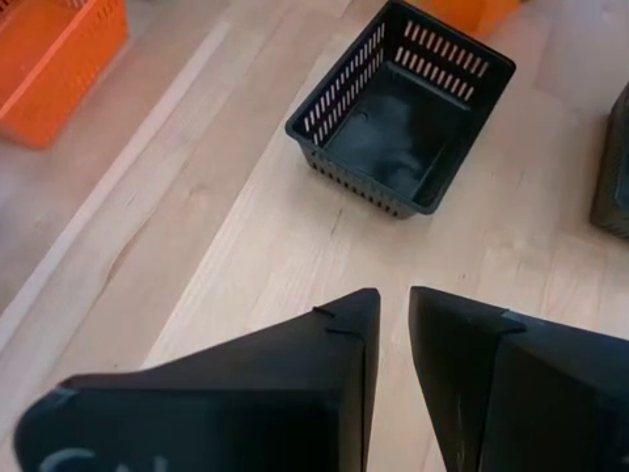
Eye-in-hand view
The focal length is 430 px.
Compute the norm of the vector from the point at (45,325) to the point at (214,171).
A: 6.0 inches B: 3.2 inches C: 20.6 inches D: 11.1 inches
A
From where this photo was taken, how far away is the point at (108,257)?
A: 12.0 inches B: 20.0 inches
A
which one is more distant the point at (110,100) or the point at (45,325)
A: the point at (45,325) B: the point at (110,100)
B
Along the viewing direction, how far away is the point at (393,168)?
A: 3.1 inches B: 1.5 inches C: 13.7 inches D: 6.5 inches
C
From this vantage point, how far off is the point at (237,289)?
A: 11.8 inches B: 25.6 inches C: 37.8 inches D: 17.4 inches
A
